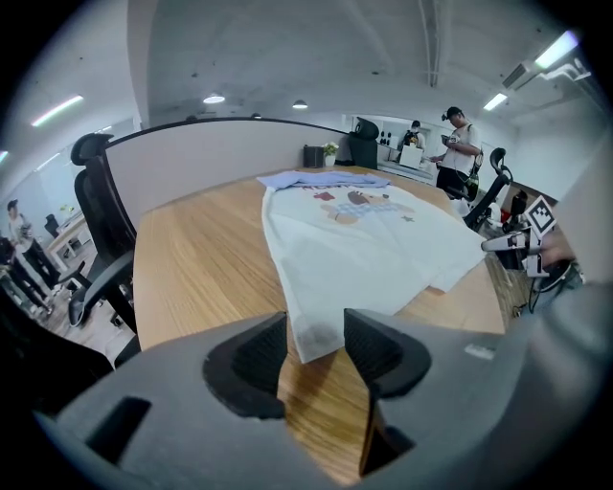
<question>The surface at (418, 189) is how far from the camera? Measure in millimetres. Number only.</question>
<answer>573</answer>
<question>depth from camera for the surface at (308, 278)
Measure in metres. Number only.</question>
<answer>0.161</answer>
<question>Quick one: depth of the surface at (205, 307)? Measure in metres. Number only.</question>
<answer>0.120</answer>
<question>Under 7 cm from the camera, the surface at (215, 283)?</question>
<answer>nope</answer>
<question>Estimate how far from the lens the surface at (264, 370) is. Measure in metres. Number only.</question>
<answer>0.064</answer>
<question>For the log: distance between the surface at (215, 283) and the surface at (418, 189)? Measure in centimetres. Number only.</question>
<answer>80.3</answer>
